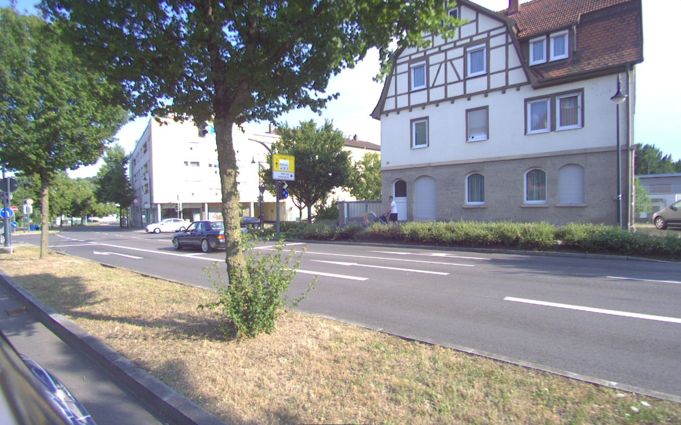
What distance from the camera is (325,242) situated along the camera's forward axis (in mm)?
18461

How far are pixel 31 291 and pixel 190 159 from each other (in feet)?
130

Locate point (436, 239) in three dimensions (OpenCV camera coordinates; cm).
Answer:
(429, 117, 1501)

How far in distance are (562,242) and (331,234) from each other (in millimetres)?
10119

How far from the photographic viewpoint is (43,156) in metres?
9.80

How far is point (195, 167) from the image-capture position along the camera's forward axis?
44484 mm

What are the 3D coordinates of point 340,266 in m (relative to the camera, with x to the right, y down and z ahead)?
(0.15, 1.61, 10.55)

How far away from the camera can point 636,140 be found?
43.4 ft

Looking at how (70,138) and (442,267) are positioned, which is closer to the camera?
(442,267)

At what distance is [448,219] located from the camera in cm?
1773

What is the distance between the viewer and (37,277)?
8491mm

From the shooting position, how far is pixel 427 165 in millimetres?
18327

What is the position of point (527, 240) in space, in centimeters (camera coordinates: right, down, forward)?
(674, 100, 1244)

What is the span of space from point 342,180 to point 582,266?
59.9ft

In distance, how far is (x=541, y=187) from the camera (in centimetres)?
1544

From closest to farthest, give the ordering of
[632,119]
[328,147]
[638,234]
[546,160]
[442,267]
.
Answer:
1. [442,267]
2. [638,234]
3. [632,119]
4. [546,160]
5. [328,147]

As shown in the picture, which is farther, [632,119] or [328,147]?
[328,147]

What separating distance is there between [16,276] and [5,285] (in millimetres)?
1086

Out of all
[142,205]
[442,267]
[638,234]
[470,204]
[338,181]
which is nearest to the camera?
[442,267]

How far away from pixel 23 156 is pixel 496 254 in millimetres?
14788

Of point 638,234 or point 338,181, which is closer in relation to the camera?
point 638,234

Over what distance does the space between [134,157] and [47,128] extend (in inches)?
2377

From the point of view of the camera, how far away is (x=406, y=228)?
16.0 metres
